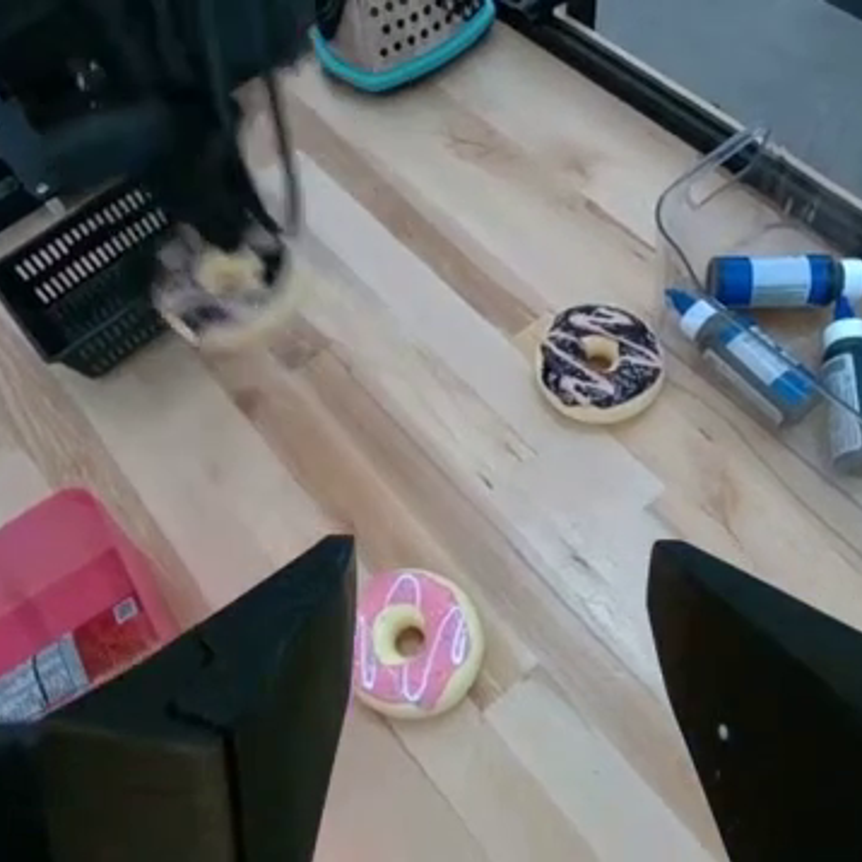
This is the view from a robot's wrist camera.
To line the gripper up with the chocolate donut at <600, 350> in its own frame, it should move 10.0 centimetres right and 7.2 centimetres down.
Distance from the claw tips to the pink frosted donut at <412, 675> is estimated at 33.5 centimetres.
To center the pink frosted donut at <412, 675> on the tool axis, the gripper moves 2.2 centimetres left and 21.4 centimetres down.
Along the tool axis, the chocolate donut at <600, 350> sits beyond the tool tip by 40.9 centimetres.
